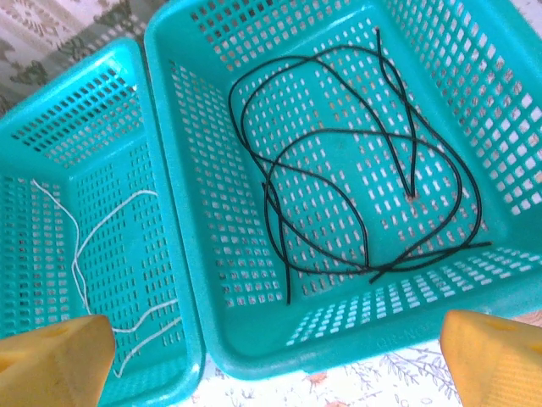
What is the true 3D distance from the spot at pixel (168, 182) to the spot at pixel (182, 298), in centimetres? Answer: About 9.4cm.
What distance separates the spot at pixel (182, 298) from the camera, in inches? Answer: It's roughly 9.5in from the lens.
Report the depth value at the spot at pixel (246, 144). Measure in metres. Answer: That's 0.365m.
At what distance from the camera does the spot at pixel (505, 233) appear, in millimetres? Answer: It's about 258mm away.
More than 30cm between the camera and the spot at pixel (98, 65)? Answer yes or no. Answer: Yes
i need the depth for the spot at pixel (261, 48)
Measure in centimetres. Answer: Its depth is about 38.1cm.
